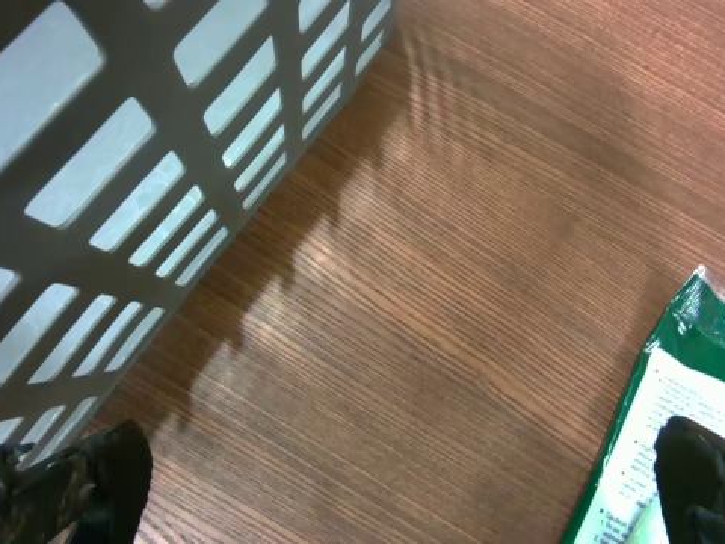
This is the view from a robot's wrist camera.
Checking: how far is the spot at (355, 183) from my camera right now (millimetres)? 243 mm
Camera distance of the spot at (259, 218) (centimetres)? 23.9 cm
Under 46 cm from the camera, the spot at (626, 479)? Yep
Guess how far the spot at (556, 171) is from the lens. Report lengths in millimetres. 245 mm
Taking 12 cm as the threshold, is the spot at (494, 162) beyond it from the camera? Yep
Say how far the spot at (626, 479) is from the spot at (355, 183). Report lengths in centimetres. 18.4 cm
